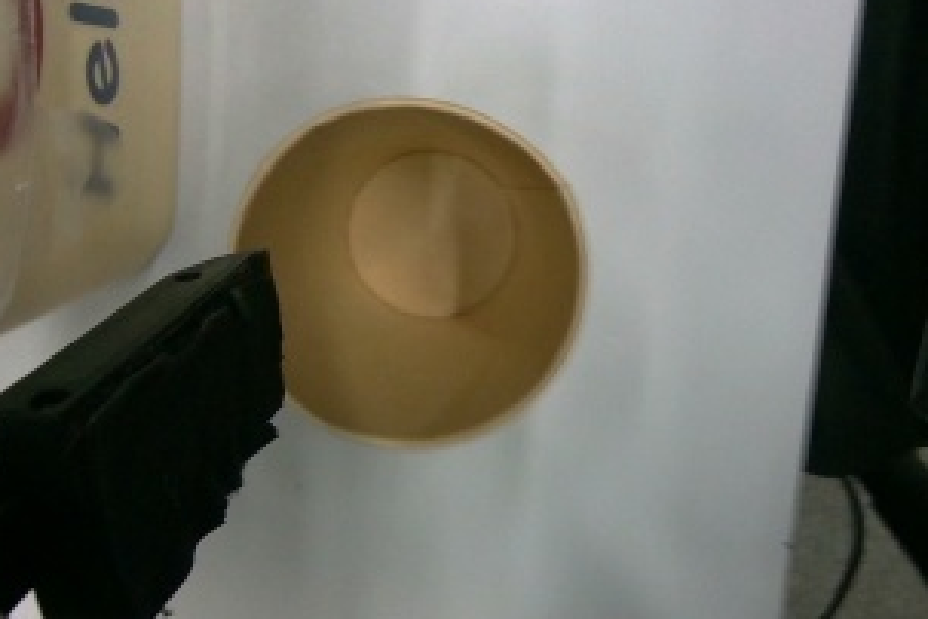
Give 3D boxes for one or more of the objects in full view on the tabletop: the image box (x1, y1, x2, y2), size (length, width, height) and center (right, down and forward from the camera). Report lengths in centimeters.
beige paper cup: [233, 98, 585, 444]; [7.2, 7.0, 7.7]; [-0.9, -1.6, 17.9] cm

